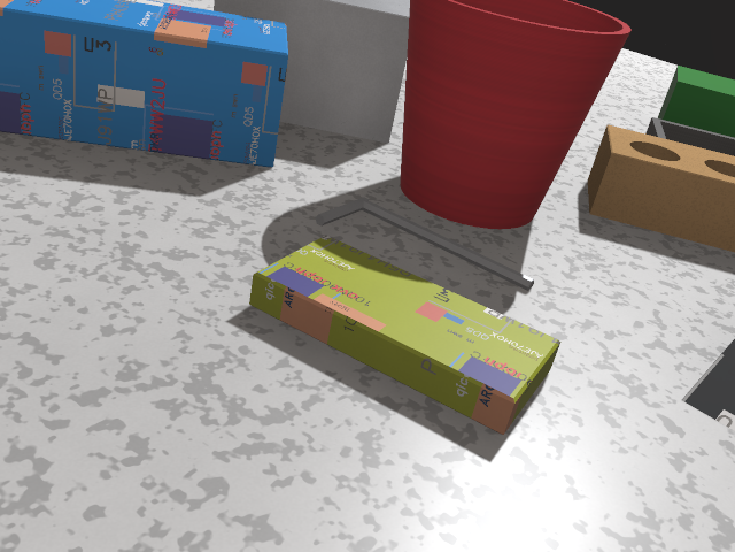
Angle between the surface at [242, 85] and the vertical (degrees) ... 0
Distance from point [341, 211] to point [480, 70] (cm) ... 7.0
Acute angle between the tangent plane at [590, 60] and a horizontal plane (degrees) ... 81
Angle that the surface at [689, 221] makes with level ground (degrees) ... 90
